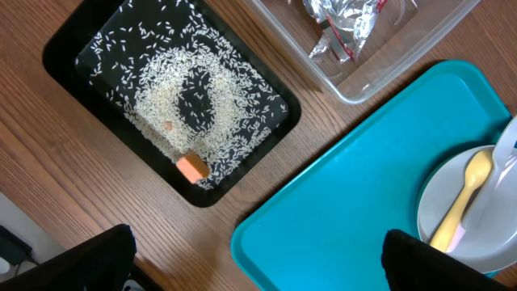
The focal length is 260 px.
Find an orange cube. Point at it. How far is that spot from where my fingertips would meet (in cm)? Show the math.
Where the fingertips would meet: at (257, 239), depth ~ 9.5 cm
Orange cube: at (191, 165), depth ~ 32.2 cm
Forward = object depth - fingertip depth = 32.2 - 9.5 = 22.7 cm
Right of the fingertips ~ -8.3 cm
Down from the fingertips ~ -1.0 cm
Total distance = sqrt(forward**2 + right**2 + down**2) = sqrt(22.7**2 + (-8.3)**2 + (-1.0)**2) = 24.2 cm
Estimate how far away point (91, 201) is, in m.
0.37
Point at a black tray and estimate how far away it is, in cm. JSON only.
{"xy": [92, 14], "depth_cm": 30.7}
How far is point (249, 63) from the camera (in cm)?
33.8
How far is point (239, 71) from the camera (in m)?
0.34
